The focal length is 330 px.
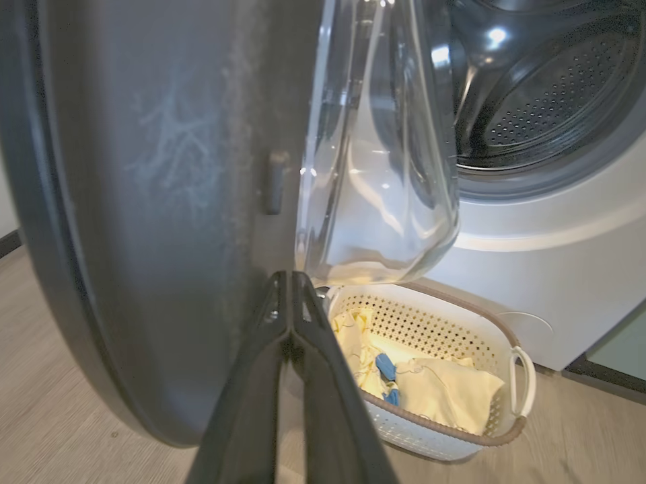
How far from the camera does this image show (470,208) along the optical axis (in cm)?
51.9

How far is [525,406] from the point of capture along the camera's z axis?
1.415 feet

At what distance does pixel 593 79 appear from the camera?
36.8 centimetres

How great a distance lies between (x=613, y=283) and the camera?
489mm

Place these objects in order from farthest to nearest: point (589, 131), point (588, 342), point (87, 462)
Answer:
point (588, 342) → point (87, 462) → point (589, 131)

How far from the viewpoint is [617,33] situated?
1.103 feet

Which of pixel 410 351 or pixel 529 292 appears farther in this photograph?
pixel 410 351

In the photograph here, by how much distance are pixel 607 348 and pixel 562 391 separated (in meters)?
0.13

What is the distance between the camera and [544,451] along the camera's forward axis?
55.3cm

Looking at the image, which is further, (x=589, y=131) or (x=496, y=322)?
(x=496, y=322)

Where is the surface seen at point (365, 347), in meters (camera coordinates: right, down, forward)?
(0.069, 0.177, 0.569)

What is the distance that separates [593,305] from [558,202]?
0.18 meters

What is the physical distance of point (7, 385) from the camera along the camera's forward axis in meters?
0.53

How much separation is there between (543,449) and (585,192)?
41.4 centimetres

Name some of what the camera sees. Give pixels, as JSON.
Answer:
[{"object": "washing machine door", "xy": [132, 202]}]

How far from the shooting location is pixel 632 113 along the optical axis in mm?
373

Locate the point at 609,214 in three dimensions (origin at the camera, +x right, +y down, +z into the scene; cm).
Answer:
(36.5, -3.6, 44.3)

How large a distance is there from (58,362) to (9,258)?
0.39 meters
